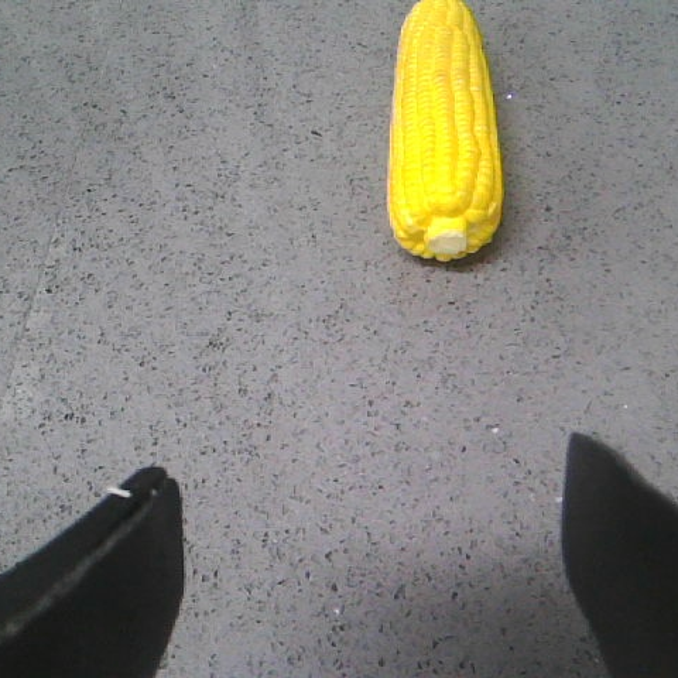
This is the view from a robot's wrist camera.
gripper has to go right for the corn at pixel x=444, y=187? (yes/no)
yes
how far is the corn in front of gripper along the direction its pointing
around 18.9 centimeters
From the wrist camera's point of view, how high or low is the corn relative to the gripper's aim?
up 2.3 centimeters
